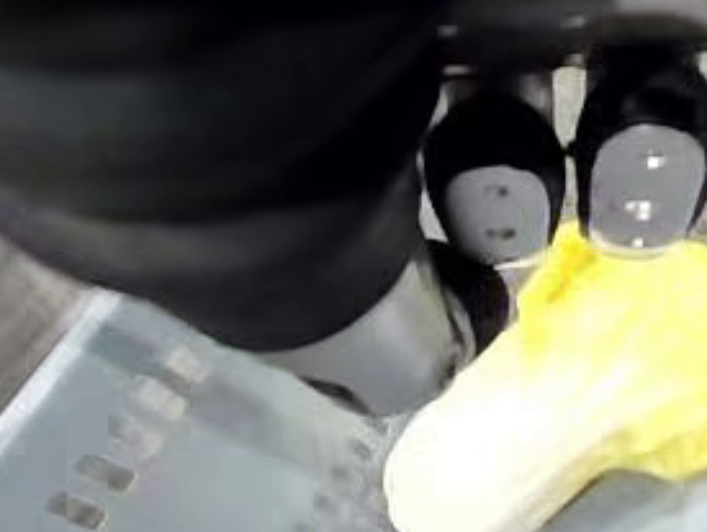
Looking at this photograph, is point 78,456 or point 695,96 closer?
point 695,96

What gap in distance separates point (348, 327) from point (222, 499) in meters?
0.20

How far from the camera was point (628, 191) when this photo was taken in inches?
3.90

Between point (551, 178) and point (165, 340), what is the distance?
0.572 ft

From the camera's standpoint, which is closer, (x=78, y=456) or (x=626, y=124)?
(x=626, y=124)

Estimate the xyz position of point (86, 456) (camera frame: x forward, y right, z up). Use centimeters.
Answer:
(24.1, -7.5, -5.5)

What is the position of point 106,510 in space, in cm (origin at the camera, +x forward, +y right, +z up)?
(24.7, -7.2, -7.3)

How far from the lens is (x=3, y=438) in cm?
23.2

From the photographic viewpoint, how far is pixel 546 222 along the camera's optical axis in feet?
0.35

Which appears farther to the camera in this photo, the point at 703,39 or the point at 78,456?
the point at 78,456

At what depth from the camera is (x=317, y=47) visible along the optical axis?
5.7 centimetres

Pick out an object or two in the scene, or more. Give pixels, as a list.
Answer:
- yellow cabbage (587, 402)

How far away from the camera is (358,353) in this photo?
0.301 feet

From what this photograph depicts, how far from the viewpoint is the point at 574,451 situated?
27.0 cm

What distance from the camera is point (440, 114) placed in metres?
0.11

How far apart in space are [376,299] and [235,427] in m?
0.20

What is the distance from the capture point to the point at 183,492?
26.2 cm

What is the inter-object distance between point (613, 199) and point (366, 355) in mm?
39
